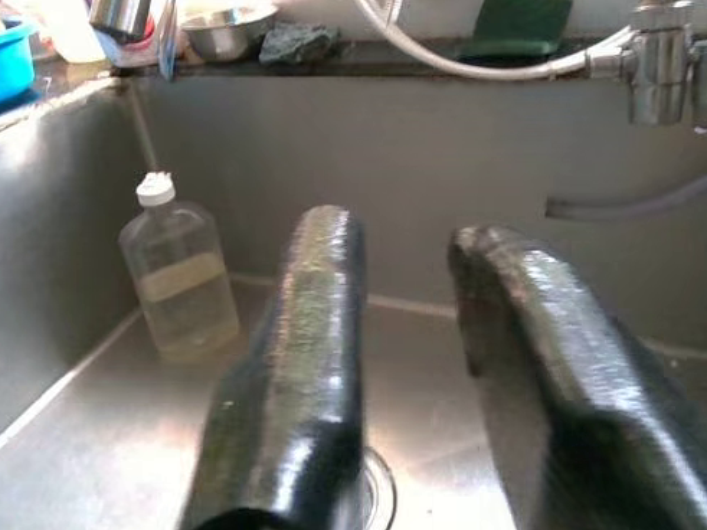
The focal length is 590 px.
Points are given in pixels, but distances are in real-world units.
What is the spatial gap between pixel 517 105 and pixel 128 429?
0.38 m

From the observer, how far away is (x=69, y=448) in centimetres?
44.0

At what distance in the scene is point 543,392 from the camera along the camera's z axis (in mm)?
62

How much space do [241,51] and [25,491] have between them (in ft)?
1.21

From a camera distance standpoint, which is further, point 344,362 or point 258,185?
point 258,185

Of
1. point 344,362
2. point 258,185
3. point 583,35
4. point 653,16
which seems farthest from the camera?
point 258,185

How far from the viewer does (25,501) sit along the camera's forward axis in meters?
0.41

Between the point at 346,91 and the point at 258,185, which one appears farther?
the point at 258,185

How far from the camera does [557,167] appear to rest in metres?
0.40

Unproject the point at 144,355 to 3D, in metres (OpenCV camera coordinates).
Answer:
(-0.188, 0.081, 0.515)

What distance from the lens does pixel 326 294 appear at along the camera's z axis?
0.07 m

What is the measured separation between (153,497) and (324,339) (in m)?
0.39

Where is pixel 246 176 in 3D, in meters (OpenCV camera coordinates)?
(-0.097, -0.080, 0.513)

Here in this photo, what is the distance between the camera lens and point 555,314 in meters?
0.07

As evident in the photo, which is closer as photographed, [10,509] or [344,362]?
[344,362]

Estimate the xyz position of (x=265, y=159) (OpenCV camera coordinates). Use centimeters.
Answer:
(-7.7, -9.2, 49.4)

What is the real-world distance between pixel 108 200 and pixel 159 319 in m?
0.12

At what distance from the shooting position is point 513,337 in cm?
7.0

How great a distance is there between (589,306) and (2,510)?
1.515 feet

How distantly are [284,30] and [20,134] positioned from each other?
218mm

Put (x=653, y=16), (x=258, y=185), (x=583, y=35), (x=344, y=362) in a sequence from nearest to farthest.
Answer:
(x=344, y=362)
(x=653, y=16)
(x=583, y=35)
(x=258, y=185)

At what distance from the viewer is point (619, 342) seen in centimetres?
6.4

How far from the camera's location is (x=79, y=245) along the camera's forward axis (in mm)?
484
